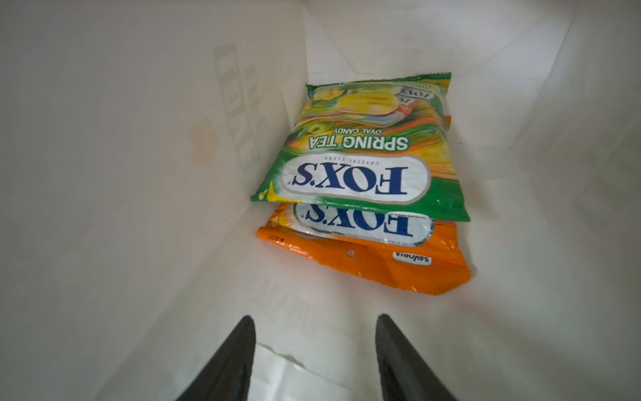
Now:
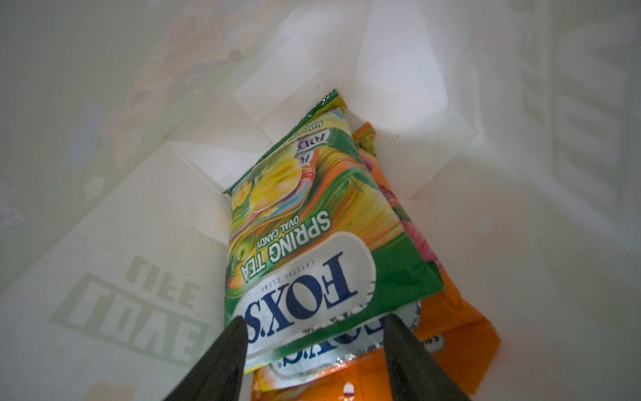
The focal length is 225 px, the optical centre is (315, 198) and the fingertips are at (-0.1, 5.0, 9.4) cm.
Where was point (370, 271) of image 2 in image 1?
[423, 186]
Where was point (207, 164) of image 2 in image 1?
[312, 52]
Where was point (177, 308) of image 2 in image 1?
[253, 127]
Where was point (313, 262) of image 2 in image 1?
[378, 164]
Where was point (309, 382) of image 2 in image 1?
[320, 236]
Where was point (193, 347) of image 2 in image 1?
[249, 162]
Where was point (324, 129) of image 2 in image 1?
[429, 91]
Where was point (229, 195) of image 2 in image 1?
[310, 90]
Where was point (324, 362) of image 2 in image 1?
[338, 231]
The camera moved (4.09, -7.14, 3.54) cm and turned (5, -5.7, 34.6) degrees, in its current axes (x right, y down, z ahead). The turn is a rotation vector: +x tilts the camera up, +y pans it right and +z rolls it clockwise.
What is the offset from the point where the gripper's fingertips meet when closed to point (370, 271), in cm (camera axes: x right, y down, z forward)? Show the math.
Match in image 1: (423, 186)
Lens distortion: small
With the camera's turn undone = (423, 186) rotated by (-5, 5.7, -34.6) degrees = (427, 136)
Disparity in y = 136 − 271 = -135 px
Pixels from centre = 136 − 198 = -62 px
Depth = (focal length × move down − pixels from centre × move ahead) ÷ disparity = (225 × (-7.14) − (-62) × 3.54) ÷ (-135) = (-1606.5 − (-219.48)) ÷ (-135) = -1387.02 ÷ (-135) = 10.3 cm
Right of the camera ≈ 2.5 cm
Down from the camera ≈ 3.1 cm
Offset = (right, down, depth) − fingertips = (2.5, 3.1, 10.3) − (-0.1, 5.0, 9.4) = (2.6, -1.9, 0.9) cm
Would the fingertips close on that exact spot? no
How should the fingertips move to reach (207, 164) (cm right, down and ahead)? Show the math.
Match in image 1: (312, 52)
Lens distortion: small
With the camera's turn undone = (312, 52) rotated by (-5, 5.7, -34.6) degrees = (261, 98)
Disparity in y = 98 − 164 = -66 px
Pixels from centre = 98 − 198 = -100 px
Depth = (focal length × move down − pixels from centre × move ahead) ÷ disparity = (225 × (-7.14) − (-100) × 3.54) ÷ (-66) = (-1606.5 − (-354)) ÷ (-66) = -1252.5 ÷ (-66) = 19.0 cm
Right of the camera ≈ -9.2 cm
Down from the camera ≈ -2.7 cm
Offset = (right, down, depth) − fingertips = (-9.2, -2.7, 19.0) − (-0.1, 5.0, 9.4) = (-9.1, -7.7, 9.6) cm
Would the fingertips close on that exact spot? no
